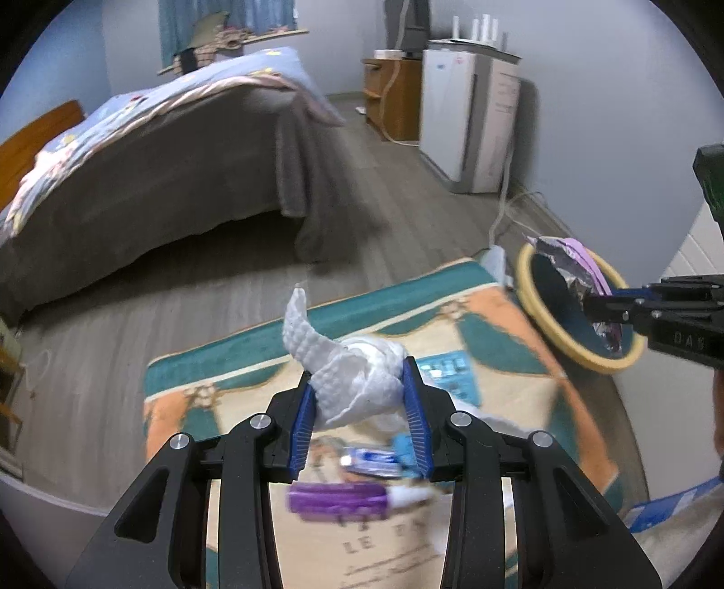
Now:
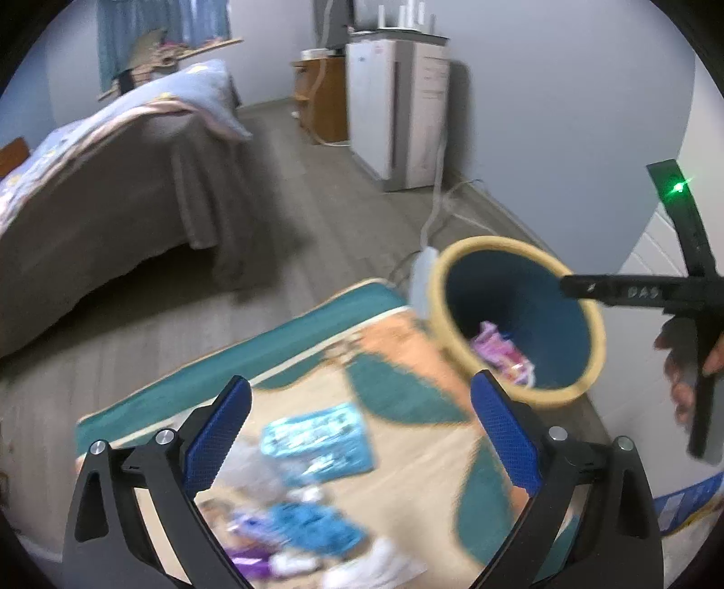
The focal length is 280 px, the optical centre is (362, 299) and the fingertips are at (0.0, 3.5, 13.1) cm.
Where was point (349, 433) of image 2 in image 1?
[463, 374]
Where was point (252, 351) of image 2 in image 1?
[362, 305]
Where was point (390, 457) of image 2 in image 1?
[493, 396]
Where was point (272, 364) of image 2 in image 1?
[391, 314]
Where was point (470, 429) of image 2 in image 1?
[551, 380]
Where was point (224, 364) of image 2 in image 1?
[331, 315]
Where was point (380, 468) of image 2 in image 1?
[486, 405]
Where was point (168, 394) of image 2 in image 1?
[278, 335]
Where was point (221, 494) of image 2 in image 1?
[331, 433]
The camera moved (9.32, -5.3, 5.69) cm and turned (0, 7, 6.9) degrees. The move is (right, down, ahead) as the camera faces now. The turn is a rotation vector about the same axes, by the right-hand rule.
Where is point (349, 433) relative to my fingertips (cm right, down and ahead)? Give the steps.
Same point in image 1: (463, 374)
Lens distortion: too large to triangulate
Depth by eye ~ 23.3 cm
Right of the camera ~ -1.2 cm
Down from the camera ~ 12.1 cm
Offset = (right, down, depth) - fingertips = (-1.2, 12.1, 23.3) - (0.0, 3.5, 13.1) = (-1.2, 8.6, 10.2) cm
Is that point where the fingertips would close? no
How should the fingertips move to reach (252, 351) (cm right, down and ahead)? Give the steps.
Same point in image 1: (362, 305)
Lens distortion: too large to triangulate
Depth by eye ~ 28.3 cm
Right of the camera ~ -12.0 cm
Down from the camera ~ 5.6 cm
Offset = (right, down, depth) - fingertips = (-12.0, 5.6, 28.3) - (0.0, 3.5, 13.1) = (-12.0, 2.1, 15.2) cm
Is that point where the fingertips would close? no
